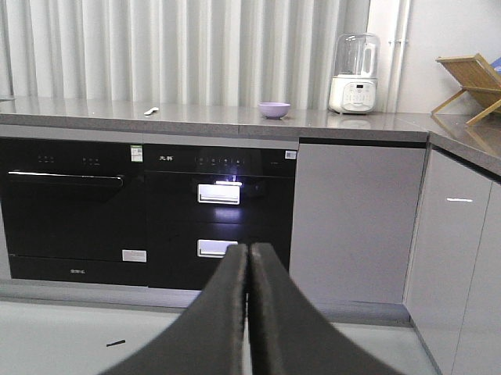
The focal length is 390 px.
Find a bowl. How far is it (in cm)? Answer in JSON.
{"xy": [274, 109], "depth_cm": 153.1}
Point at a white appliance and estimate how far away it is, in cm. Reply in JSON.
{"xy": [354, 86], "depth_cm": 175.0}
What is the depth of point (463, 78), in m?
1.755
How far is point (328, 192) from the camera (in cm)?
147.0
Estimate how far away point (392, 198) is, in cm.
145.9
